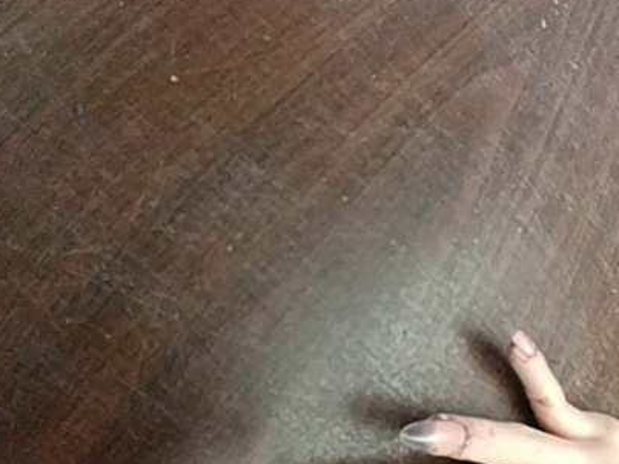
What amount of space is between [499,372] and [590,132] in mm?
123

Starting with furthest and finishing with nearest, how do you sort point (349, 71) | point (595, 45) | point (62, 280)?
point (595, 45) → point (349, 71) → point (62, 280)

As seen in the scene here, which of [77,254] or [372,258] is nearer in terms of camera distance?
[77,254]

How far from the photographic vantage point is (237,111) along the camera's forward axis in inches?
5.80

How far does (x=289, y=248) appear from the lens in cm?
14.8

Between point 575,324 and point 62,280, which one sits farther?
point 575,324

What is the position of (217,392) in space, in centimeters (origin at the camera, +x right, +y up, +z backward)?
(-2.6, -4.2, -13.3)

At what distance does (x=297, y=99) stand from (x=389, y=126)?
0.108 feet

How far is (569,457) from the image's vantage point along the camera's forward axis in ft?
0.499

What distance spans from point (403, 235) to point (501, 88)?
0.080 meters

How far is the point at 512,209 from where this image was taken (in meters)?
0.185

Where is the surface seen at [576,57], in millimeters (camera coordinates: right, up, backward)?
(125, 88, -218)

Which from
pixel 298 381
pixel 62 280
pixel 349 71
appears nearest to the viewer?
pixel 62 280

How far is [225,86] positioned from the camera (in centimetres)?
14.7

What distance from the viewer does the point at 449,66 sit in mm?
182

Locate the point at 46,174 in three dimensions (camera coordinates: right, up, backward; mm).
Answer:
(-69, 16, -124)

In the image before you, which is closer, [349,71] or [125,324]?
[125,324]

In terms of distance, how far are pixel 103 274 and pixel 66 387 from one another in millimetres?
30

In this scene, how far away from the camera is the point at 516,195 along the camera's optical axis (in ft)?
0.611

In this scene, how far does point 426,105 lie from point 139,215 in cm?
10.3

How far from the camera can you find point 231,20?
0.493 ft

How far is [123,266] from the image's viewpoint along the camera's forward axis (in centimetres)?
12.9

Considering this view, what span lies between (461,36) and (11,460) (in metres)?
0.205
